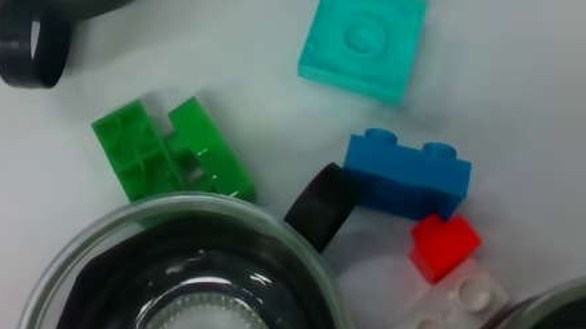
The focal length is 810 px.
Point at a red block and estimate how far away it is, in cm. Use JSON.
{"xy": [446, 244], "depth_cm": 22.5}
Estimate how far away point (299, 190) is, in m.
0.239
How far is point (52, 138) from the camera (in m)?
0.247
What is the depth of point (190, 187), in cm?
23.6
